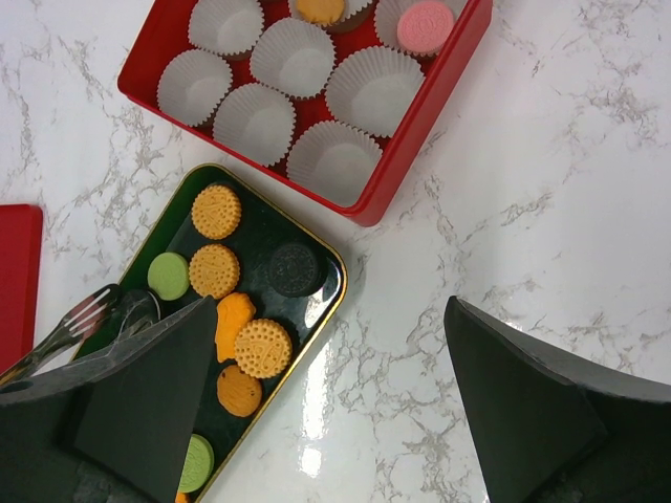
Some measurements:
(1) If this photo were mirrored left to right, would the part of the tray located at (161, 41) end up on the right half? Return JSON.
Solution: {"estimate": "yes"}
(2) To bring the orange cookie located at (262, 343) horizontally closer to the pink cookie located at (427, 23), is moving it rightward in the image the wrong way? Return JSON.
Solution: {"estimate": "no"}
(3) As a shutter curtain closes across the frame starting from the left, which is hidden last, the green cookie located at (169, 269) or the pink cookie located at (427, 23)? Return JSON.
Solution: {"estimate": "the pink cookie"}
